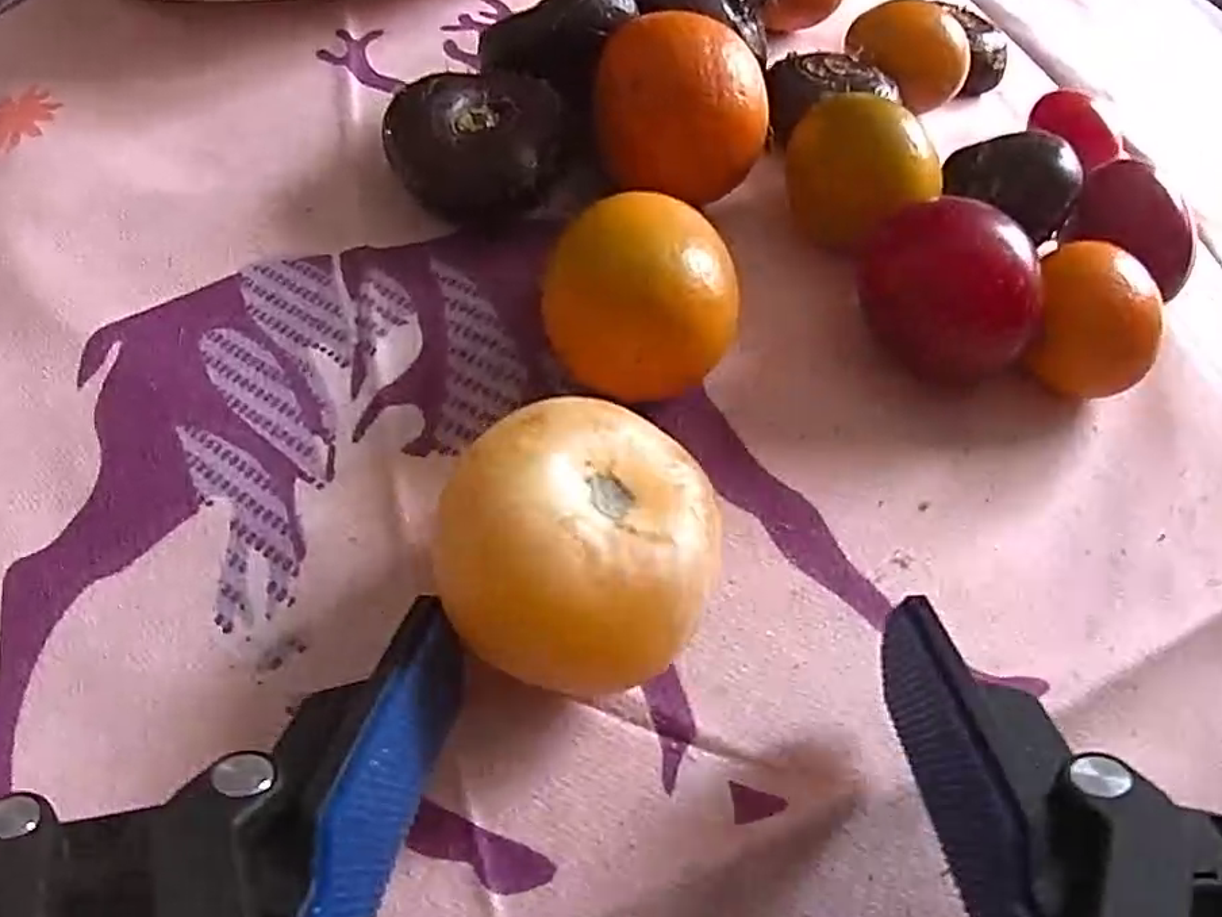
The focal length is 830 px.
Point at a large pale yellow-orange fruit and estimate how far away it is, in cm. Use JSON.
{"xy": [579, 533], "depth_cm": 10.0}
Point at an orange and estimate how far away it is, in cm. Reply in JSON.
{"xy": [638, 283], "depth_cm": 13.8}
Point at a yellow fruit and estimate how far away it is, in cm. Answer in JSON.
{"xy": [864, 161], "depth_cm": 17.4}
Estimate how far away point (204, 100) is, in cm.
19.2
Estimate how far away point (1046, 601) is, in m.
0.144
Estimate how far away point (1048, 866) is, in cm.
6.4
